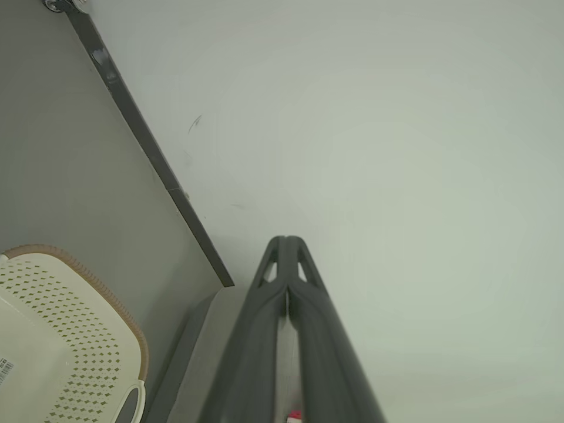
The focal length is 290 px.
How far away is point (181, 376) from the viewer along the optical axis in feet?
2.19

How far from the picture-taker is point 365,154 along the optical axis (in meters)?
0.75

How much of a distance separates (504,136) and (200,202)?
2.740 ft

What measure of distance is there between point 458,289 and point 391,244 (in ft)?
0.96

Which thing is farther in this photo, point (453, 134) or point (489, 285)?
point (489, 285)

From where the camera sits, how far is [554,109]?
2.114 feet

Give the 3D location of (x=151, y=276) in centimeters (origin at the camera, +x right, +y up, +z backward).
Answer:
(-37.4, -18.7, -81.7)

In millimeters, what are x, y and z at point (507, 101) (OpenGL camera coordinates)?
(534, 262, -651)

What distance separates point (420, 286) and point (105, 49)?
1115 millimetres

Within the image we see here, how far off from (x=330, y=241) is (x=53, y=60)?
82.1cm

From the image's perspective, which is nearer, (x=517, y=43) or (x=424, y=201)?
(x=517, y=43)

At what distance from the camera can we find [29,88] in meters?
0.57

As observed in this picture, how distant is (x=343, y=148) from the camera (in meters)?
0.75

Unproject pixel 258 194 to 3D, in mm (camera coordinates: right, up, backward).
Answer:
(-69, 48, -839)

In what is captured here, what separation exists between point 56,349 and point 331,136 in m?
0.71

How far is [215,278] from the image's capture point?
0.99m

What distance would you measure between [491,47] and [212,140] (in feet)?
2.27

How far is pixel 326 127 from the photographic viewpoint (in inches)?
28.86

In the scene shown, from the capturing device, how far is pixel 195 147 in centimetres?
79.2

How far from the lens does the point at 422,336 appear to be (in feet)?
3.36
